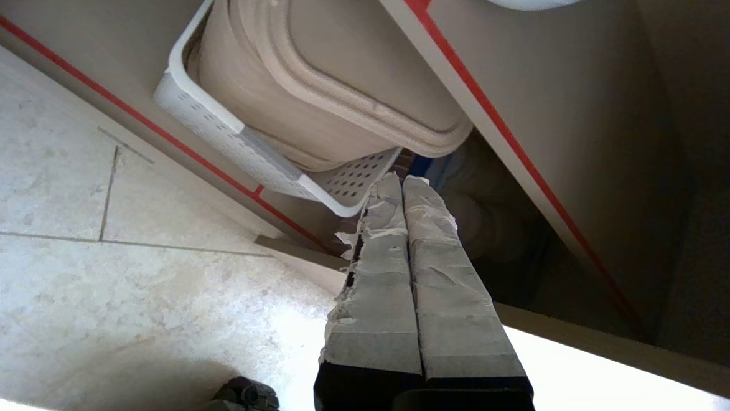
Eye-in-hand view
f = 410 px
**Question:** Depth estimate for the beige lidded bin at 317,92, please. In inches, please. Leave out the unit.
**Answer:** 12.0

**Question:** Depth estimate for the point at 563,78, please. In inches, please. Leave out the unit.
**Answer:** 13.2

**Question:** Depth estimate for the point at 595,237, please. In inches, please. Leave out the unit.
**Answer:** 15.7

